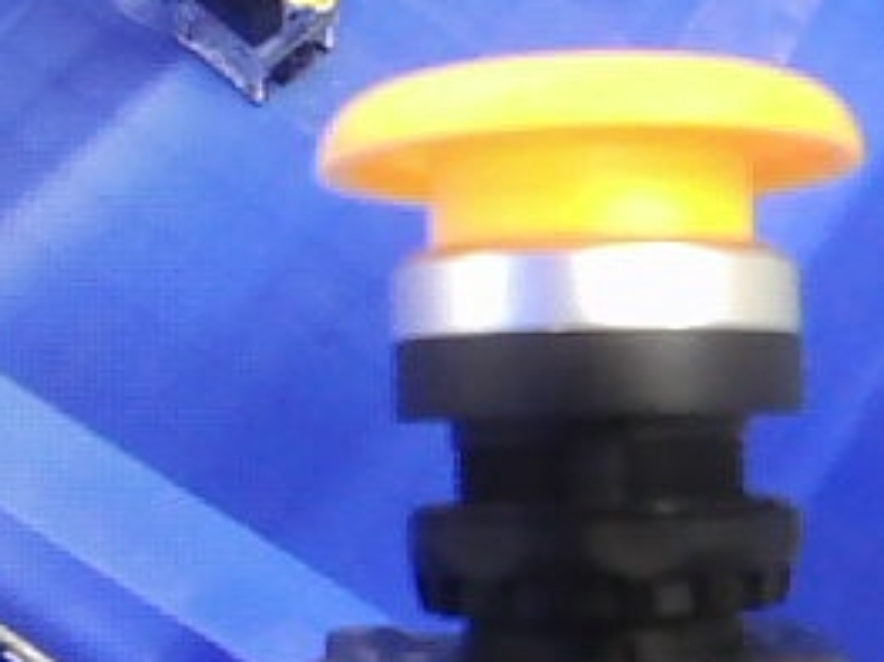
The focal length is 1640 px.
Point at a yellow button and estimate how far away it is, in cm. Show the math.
Position in the image: (552, 149)
Endpoints: (320, 155), (861, 143)
Size in the image = sqrt((861 - 320)**2 + (155 - 143)**2) = 541 px
Actual size ~ 3.9 cm
Depth = focal length * actual size / size in the image = 1640 * 3.9 / 541 = 11.8 cm
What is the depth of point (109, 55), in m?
0.44
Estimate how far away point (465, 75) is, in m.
0.11
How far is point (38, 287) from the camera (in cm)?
40.6
